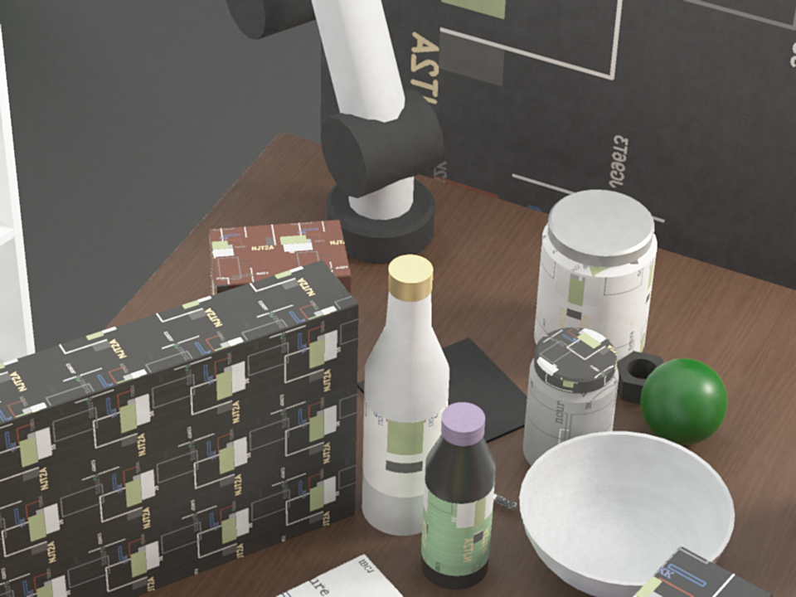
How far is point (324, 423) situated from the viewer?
63.25 inches

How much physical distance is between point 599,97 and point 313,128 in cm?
118.0

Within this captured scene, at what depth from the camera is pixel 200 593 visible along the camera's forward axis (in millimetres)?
1622

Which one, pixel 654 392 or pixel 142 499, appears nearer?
pixel 142 499

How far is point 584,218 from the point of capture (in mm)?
1761

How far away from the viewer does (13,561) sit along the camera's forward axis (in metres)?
1.533

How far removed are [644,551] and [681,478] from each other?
0.204 feet

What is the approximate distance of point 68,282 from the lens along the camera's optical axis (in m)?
2.874

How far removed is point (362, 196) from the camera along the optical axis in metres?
1.891

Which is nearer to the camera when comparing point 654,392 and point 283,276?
point 283,276

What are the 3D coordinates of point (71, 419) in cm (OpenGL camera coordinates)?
(-21.4, -7.9, -148.1)

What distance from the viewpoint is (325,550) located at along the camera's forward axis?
1.657 m

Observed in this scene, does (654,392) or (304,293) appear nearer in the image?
(304,293)

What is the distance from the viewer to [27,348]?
2.690 m

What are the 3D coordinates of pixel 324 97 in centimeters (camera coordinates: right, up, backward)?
(-7.0, 19.1, -214.3)

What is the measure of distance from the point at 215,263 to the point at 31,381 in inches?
8.16

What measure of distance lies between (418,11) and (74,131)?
118.4 cm

